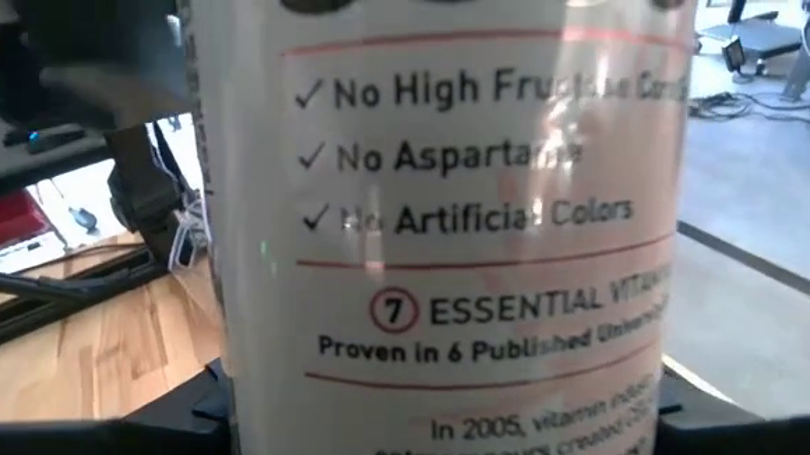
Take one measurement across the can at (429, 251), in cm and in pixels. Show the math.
True size ≈ 5.3 cm
Edges: (217, 251), (671, 251)
Apparent size = 671 − 217 = 454 px
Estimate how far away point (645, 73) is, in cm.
4.4
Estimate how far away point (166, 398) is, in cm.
6.4
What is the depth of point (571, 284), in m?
0.046
